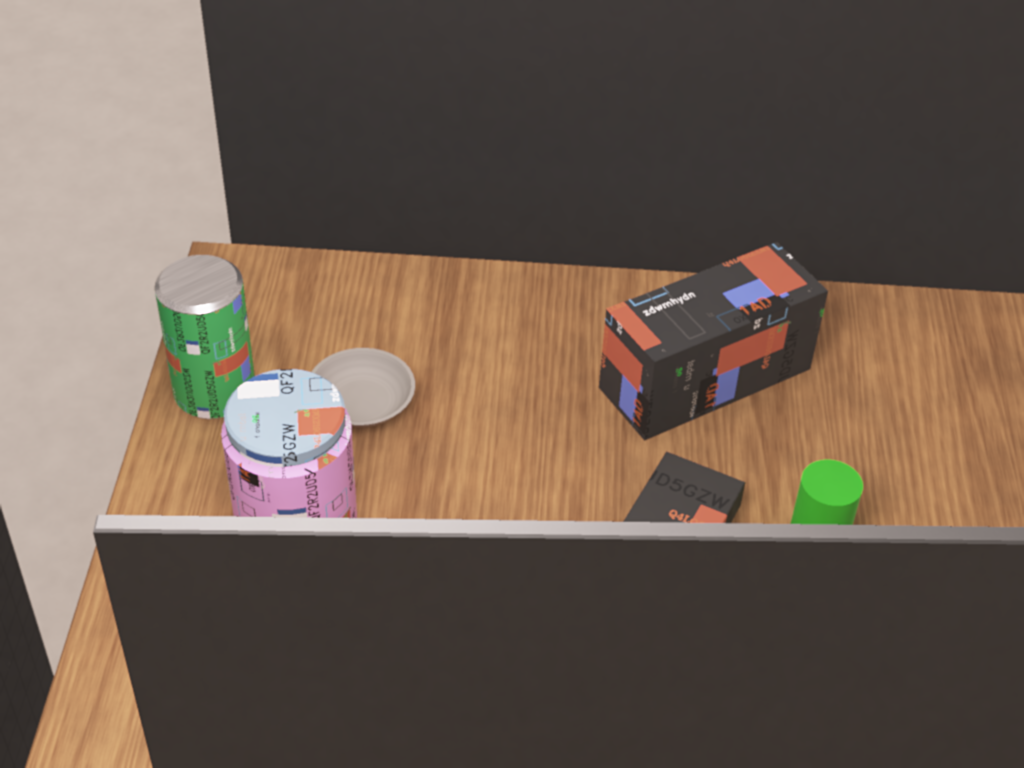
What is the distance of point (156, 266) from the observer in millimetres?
2774

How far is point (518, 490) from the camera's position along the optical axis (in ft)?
3.988

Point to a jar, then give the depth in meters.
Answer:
[289, 448], 1.038 meters

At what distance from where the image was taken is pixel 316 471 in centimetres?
105.2

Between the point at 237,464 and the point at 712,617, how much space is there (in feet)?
1.728

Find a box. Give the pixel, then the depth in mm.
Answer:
[710,339], 1211 mm

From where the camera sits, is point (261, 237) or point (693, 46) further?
point (261, 237)

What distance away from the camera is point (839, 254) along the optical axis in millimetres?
1588

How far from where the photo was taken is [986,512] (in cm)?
121.3

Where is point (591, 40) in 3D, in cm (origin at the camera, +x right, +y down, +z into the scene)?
(7.2, -31.0, 142.8)

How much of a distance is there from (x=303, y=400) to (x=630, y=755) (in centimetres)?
46.9

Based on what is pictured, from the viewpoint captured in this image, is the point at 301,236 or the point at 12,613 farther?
the point at 12,613

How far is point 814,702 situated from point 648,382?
58.9 cm

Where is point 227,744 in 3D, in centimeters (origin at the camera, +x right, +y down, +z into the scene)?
(-11.8, 15.0, 65.8)

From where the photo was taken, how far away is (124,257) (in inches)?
109.77

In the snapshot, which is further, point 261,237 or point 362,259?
point 261,237

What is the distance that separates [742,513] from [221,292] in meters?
0.428

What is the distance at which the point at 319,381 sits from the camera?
3.551 ft

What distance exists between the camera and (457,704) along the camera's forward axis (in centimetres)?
63.7
